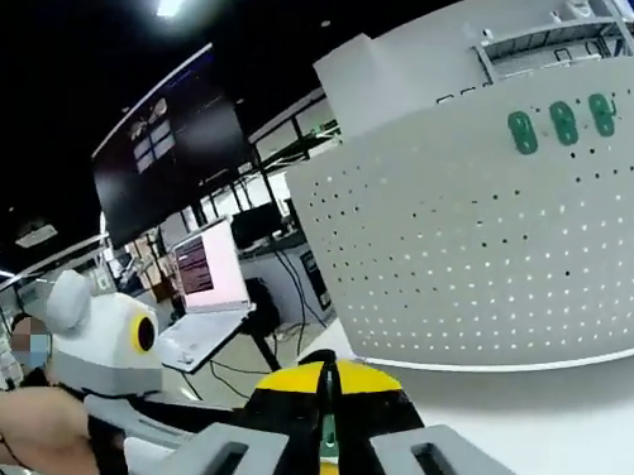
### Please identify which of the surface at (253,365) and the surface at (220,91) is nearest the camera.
Between the surface at (253,365) and the surface at (220,91), the lens is nearest to the surface at (220,91).

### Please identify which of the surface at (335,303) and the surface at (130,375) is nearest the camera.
Between the surface at (335,303) and the surface at (130,375), the lens is nearest to the surface at (130,375).

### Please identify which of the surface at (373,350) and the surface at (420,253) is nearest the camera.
Between the surface at (373,350) and the surface at (420,253), the lens is nearest to the surface at (420,253).

